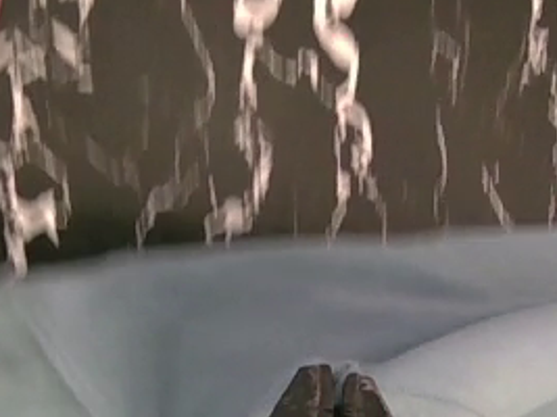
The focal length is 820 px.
depth of point x=311, y=342:
0.36 m.
point x=203, y=63 range from camera:
0.38 m.
point x=88, y=5 distance to camera:
0.37 m.
range to point x=136, y=28:
0.38 m.
